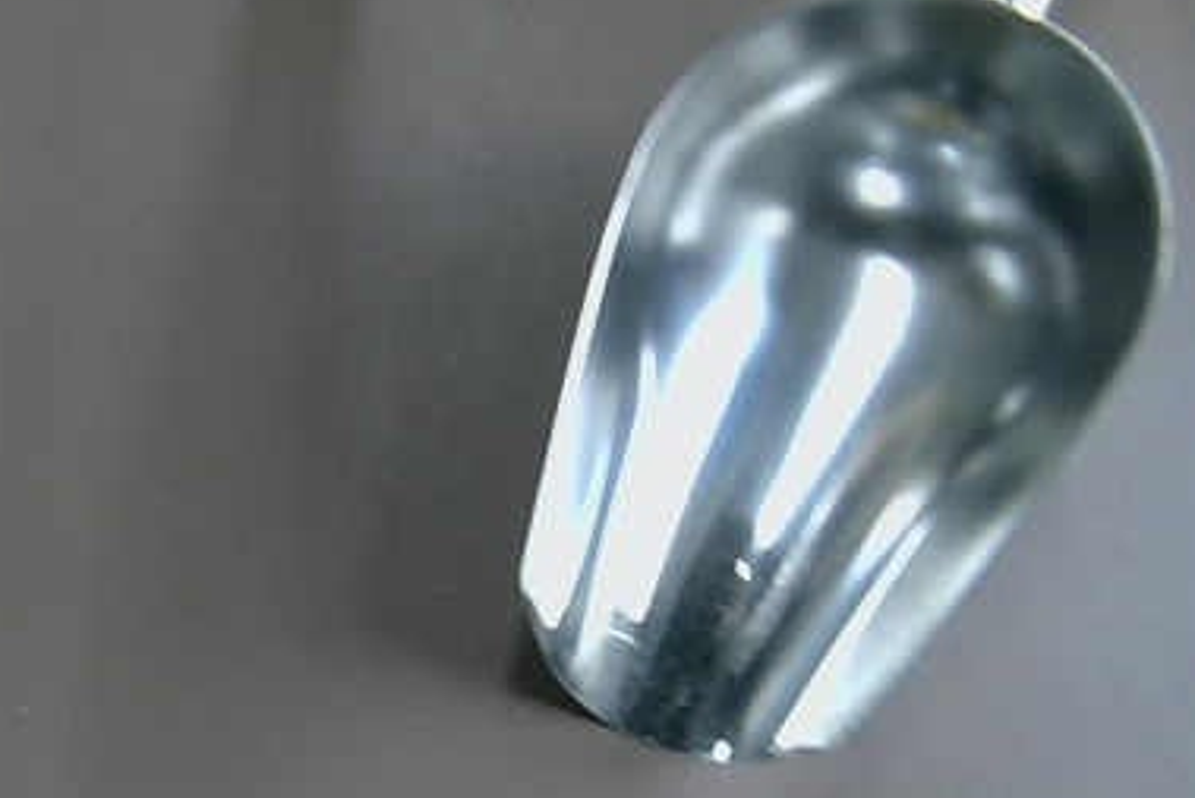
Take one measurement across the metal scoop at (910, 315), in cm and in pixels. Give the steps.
Real size ≈ 9.4 cm
Endpoints: (638, 145), (1080, 421)
Size in pixels = √((1080 − 638)² + (421 − 145)²) = 521 px
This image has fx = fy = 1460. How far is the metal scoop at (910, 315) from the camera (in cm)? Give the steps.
Depth = focal length × real size / size in pixels = 1460 × 9.4 / 521 = 26.3 cm
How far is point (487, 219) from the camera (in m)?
0.311
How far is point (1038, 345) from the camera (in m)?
0.269
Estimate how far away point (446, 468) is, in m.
0.299
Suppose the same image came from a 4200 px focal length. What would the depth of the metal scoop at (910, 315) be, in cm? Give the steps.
Depth = focal length × real size / size in pixels = 4200 × 9.4 / 521 = 75.8 cm
